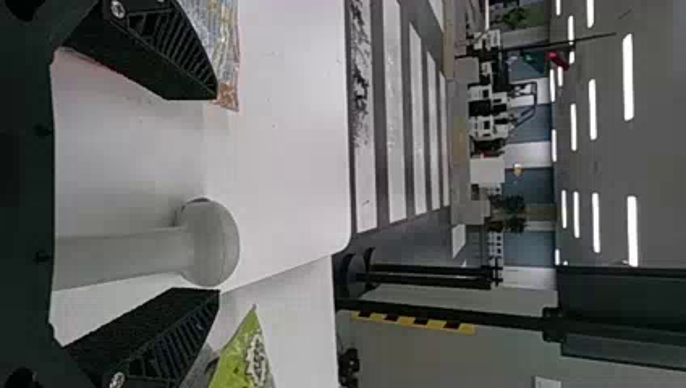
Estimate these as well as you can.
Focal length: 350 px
What's the depth of the scanner at [212, 243] in this frame? Reply in plain English. Answer: From where the picture was taken, the scanner at [212, 243] is about 0.8 ft away.
What distance separates the surface at [622, 194] from the camera? Reply in plain English. Answer: The estimated depth of the surface at [622, 194] from the camera is 18.7 ft.
Check which of the surface at [377, 78] and the surface at [254, 26] is farther from the camera. Reply in plain English. Answer: Of the two, the surface at [377, 78] and the surface at [254, 26], the farther is the surface at [377, 78].
Compare the surface at [596, 107] with the surface at [502, 222]: which one is closer to the camera? Reply in plain English. Answer: Out of the surface at [596, 107] and the surface at [502, 222], closest to the camera is the surface at [596, 107].
Tell me which of the surface at [437, 225] and the surface at [59, 201] sits nearer to the lens. Reply in plain English. Answer: Of the surface at [437, 225] and the surface at [59, 201], the camera is closer to the surface at [59, 201].
Estimate how far the scanner at [212, 243] lies from the surface at [596, 107] in the physical scene. Reply in plain English. Answer: The real-world distance between the surface at [596, 107] and the scanner at [212, 243] is approximately 28.9 ft.
